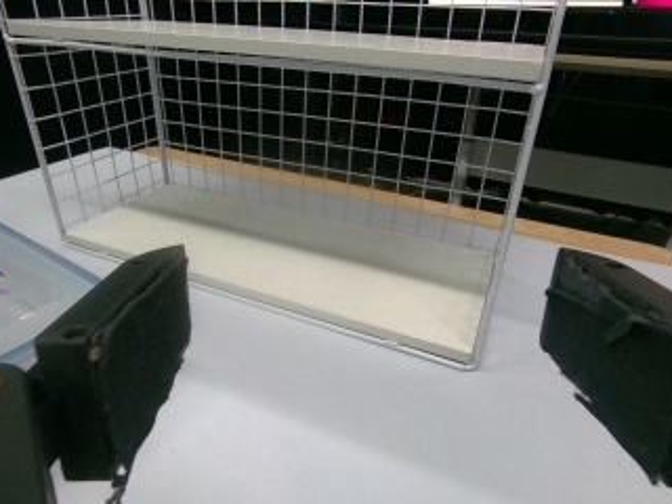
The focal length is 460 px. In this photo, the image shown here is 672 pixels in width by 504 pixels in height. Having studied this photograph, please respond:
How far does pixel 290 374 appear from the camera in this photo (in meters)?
0.305

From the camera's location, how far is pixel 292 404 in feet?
0.931

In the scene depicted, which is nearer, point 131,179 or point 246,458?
point 246,458

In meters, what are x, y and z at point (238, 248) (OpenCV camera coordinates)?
(-0.091, -0.003, 0.424)

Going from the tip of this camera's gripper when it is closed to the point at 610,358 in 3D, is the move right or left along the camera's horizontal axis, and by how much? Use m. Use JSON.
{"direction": "right", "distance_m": 0.040}

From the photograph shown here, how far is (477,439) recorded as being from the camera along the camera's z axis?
26.9 centimetres

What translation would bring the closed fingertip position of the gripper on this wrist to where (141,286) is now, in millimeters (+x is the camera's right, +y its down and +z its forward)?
(-36, -1, -40)

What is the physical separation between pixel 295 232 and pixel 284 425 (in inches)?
9.01

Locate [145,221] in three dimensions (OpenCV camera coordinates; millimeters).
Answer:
(-196, -31, 463)

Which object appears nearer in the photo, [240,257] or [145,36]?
[145,36]

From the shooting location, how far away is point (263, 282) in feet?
1.240

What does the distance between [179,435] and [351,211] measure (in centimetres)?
32.6

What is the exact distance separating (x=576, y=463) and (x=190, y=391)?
23.1cm

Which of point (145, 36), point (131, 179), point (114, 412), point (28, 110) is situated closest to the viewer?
point (114, 412)

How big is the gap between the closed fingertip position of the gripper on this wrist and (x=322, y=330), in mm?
243

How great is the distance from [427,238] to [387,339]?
167mm

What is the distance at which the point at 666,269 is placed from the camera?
45.8cm

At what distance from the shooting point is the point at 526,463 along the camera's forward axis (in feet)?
0.842

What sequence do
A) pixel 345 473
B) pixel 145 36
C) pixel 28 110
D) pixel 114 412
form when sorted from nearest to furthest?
pixel 114 412 < pixel 345 473 < pixel 145 36 < pixel 28 110

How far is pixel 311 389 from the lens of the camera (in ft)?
0.969

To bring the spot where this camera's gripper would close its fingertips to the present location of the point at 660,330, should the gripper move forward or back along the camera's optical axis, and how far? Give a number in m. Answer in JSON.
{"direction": "back", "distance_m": 0.046}

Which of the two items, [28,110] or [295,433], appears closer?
[295,433]

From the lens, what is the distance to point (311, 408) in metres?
0.281

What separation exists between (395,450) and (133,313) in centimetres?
22.7

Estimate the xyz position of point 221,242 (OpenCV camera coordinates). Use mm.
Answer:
(-110, -9, 433)

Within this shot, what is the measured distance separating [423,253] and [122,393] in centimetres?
39.0

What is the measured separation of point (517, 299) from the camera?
0.400 m
